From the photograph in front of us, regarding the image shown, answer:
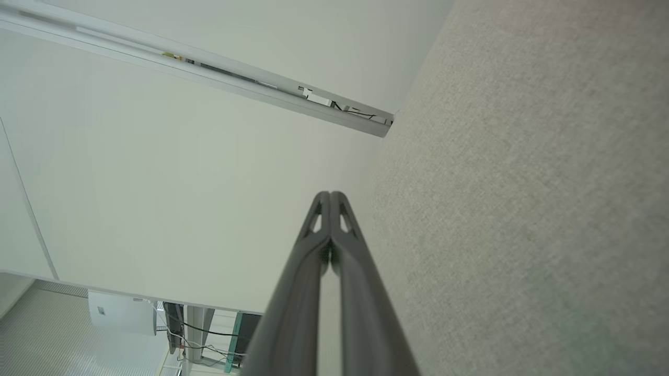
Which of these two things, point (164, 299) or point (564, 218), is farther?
point (164, 299)

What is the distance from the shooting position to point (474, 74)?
215 millimetres

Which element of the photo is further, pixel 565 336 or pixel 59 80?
pixel 59 80

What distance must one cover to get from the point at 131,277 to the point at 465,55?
122.2 centimetres

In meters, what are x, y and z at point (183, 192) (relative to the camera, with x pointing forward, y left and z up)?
(0.761, 0.445, -0.022)

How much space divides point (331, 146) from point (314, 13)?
1.028 ft

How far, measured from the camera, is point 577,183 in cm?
12.1

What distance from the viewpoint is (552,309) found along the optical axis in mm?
119

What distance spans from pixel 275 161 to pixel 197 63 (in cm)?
29.8

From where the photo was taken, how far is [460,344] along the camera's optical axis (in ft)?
0.535

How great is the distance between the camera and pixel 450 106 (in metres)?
0.237

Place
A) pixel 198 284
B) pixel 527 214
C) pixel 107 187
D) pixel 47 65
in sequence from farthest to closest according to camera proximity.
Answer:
1. pixel 198 284
2. pixel 107 187
3. pixel 47 65
4. pixel 527 214

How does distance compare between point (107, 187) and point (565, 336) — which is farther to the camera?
point (107, 187)

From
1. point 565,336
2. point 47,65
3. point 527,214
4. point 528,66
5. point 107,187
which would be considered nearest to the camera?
point 565,336

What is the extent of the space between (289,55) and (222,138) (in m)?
0.276

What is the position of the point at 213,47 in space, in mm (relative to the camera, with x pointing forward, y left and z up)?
(568, 266, 307)

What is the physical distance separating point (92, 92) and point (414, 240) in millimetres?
785

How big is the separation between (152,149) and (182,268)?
0.487 m

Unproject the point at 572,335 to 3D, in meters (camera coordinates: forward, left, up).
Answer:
(0.109, -0.107, -0.067)

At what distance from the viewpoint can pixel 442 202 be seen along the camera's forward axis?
213mm

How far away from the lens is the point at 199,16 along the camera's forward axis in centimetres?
53.2

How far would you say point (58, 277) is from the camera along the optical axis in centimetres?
90.8

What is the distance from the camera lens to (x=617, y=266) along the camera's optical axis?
0.100 meters
